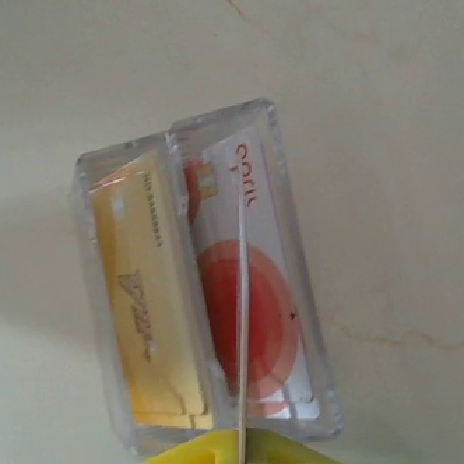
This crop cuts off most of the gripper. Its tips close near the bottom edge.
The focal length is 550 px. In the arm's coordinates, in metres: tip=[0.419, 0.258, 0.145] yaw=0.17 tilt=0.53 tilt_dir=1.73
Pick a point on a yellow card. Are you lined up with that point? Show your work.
Yellow card: at (140, 298)
Where the gripper would land: (240, 385)
Gap right in the picture ~ -0.035 m
Gap up in the picture ~ 0.027 m
Picture right, in the arm's axes = (cos(yaw), sin(yaw)) = (cos(0.17), sin(0.17)) = (0.986, 0.169)
Picture up, in the arm's axes = (-sin(yaw), cos(yaw)) = (-0.169, 0.986)
Move = gap right * picture right + gap up * picture up = -0.035 * (0.986, 0.169) + 0.027 * (-0.169, 0.986) = (-0.039, 0.021) m
New position = tip + move = (0.419, 0.258) + (-0.039, 0.021) = (0.380, 0.279) m
Length of the move = sqrt((-0.039)**2 + 0.021**2) = 0.044 m
Lined up (within 0.02 m)? 0.044 >= 0.02, so no
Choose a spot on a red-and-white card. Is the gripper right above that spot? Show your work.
Red-and-white card: at (280, 326)
Where the gripper would land: (240, 385)
Gap right in the picture ~ 0.011 m
Gap up in the picture ~ 0.018 m
Picture right, in the arm's axes = (cos(yaw), sin(yaw)) = (cos(0.17), sin(0.17)) = (0.986, 0.169)
Picture up, in the arm's axes = (-sin(yaw), cos(yaw)) = (-0.169, 0.986)
Move = gap right * picture right + gap up * picture up = 0.011 * (0.986, 0.169) + 0.018 * (-0.169, 0.986) = (0.008, 0.020) m
New position = tip + move = (0.419, 0.258) + (0.008, 0.020) = (0.427, 0.278) m
Length of the move = sqrt(0.008**2 + 0.020**2) = 0.022 m
Lined up (within 0.02 m)? 0.022 >= 0.02, so no
